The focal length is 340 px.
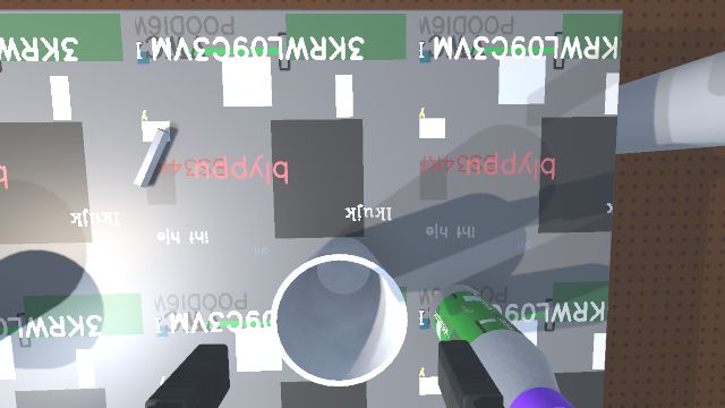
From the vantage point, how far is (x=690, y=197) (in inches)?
40.46

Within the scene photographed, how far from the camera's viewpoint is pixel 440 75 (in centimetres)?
25.2

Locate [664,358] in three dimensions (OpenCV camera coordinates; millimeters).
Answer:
(955, 489, 1071)

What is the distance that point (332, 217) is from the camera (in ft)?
0.849

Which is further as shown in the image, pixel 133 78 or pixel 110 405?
pixel 110 405

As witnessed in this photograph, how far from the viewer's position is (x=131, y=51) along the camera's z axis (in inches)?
9.58

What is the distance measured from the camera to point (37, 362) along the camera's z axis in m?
0.261

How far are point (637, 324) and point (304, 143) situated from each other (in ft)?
4.203

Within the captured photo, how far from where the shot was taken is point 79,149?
9.77 inches

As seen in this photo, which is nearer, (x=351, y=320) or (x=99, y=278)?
(x=351, y=320)

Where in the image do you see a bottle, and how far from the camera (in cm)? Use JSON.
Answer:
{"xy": [497, 348], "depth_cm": 17.4}

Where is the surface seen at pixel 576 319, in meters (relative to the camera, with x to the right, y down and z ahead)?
(0.172, 0.093, 0.272)

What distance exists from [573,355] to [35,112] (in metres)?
0.451

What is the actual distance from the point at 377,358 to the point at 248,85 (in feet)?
0.668

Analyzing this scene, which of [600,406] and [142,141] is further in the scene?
[600,406]

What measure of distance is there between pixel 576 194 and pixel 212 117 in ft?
0.928

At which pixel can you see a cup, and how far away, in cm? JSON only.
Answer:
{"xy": [339, 315], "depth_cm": 22.9}

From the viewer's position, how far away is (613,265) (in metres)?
1.039

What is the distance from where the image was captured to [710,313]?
1.063m
